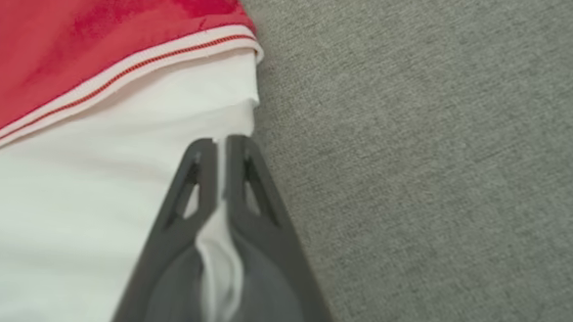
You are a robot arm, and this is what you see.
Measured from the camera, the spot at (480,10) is 16.9 cm away.
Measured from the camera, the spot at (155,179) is 15.8 cm away.
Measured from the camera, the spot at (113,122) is 17.5 cm away.
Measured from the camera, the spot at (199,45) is 17.8 cm away.
